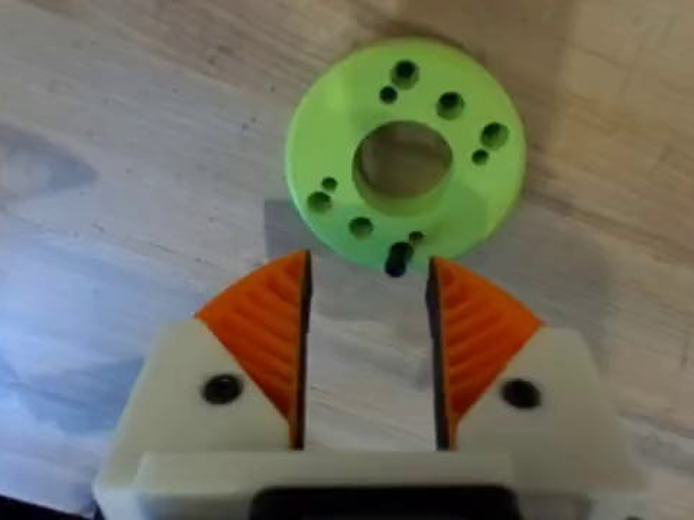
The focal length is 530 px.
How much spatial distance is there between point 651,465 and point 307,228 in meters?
0.23

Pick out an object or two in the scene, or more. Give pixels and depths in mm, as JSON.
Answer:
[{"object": "green disc", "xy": [404, 150], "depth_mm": 208}]

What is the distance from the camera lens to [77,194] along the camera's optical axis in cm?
23.3

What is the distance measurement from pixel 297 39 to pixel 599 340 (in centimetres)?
19.1

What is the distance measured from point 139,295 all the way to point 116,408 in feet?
0.27

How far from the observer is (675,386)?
0.26m

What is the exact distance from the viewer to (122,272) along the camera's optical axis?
0.828 ft

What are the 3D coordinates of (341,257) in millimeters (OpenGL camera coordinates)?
(-2, 1, -238)

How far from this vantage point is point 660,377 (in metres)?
0.26

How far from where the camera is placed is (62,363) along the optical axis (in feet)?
0.94

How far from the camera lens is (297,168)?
200 mm

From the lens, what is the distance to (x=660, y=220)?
0.22m

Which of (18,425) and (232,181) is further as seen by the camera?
(18,425)

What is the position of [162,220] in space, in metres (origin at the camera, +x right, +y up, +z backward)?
(-0.081, 0.018, -0.236)

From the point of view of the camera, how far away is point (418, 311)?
0.25 m

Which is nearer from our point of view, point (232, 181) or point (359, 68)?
point (359, 68)

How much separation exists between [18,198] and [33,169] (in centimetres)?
1.8
